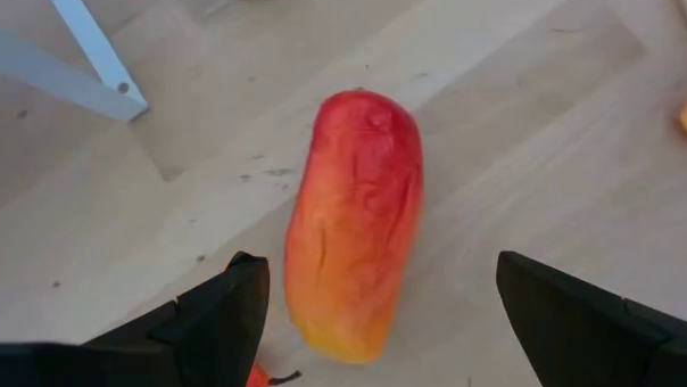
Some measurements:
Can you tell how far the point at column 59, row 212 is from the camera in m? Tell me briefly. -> Around 0.209 meters.
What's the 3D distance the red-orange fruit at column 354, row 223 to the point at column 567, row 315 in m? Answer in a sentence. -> My estimate is 0.081 meters.
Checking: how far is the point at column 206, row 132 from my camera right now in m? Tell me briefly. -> 0.206 meters.
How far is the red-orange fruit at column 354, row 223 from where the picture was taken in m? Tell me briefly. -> Around 0.143 meters.
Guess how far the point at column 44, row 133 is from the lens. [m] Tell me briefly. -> Roughly 0.214 meters from the viewpoint.
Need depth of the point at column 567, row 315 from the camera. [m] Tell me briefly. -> Depth: 0.076 meters.
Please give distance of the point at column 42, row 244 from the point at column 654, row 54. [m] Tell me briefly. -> Around 0.347 meters.
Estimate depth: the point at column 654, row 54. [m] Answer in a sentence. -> The point at column 654, row 54 sits about 0.187 meters away.
